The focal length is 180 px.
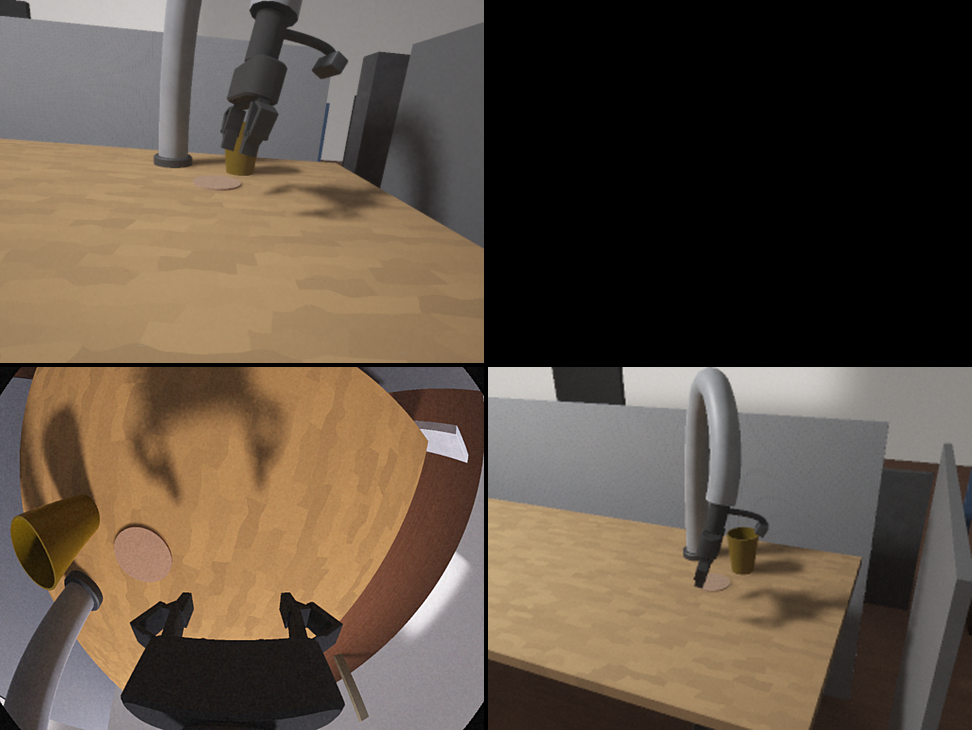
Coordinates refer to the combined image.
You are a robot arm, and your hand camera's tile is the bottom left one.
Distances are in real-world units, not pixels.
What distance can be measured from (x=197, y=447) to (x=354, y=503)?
22.1cm

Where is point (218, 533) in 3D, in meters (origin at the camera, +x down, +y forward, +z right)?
(-0.019, 0.222, -0.029)

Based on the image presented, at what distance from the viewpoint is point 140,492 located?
0.598 feet

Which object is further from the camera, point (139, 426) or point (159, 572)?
point (159, 572)

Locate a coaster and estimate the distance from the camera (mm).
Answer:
(143, 553), 219 mm

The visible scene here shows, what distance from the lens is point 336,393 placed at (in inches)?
5.44

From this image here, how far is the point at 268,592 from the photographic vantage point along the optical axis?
28.3 cm

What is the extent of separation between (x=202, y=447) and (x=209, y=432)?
0.67 inches

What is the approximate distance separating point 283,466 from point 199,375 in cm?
14.6

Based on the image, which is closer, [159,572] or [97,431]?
[97,431]

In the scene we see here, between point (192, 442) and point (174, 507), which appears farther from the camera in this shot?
point (174, 507)

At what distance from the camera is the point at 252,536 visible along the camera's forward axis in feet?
0.749

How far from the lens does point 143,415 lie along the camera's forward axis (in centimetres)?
13.7

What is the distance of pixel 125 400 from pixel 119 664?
0.702 meters

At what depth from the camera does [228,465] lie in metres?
0.181

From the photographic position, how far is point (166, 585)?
10.04 inches

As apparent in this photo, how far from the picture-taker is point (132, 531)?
20.1cm

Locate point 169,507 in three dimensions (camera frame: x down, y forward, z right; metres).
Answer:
(-0.049, 0.197, -0.086)

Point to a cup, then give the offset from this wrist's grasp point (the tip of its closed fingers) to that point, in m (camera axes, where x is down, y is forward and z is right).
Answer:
(55,536), offset (-0.063, -0.066, -0.169)
